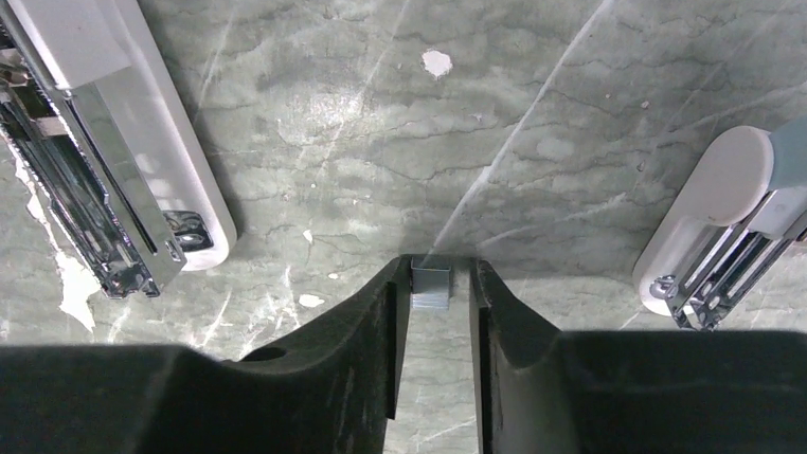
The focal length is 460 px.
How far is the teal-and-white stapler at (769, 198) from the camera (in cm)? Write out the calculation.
Actual span ≈ 3.3 cm
Edge pixels: (725, 132), (799, 242)
Span in the image = √((799 − 725)² + (242 − 132)²) = 133 px
Depth = focal length × actual span / span in the image = 460 × 3.3 / 133 = 11.4 cm
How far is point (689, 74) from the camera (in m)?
0.115
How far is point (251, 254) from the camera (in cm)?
15.1
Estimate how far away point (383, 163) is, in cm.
13.1
